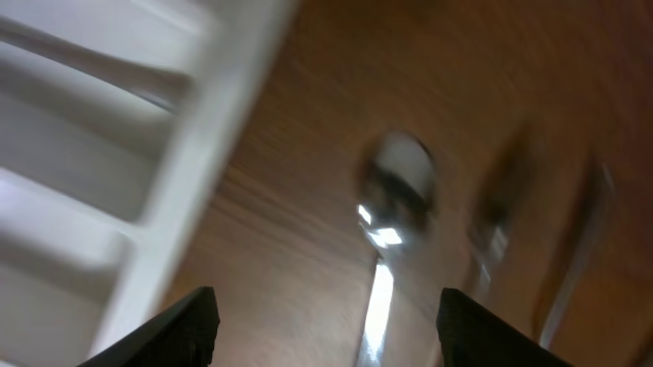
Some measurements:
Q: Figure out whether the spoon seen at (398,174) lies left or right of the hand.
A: right
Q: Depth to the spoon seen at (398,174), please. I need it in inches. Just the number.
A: 7.4
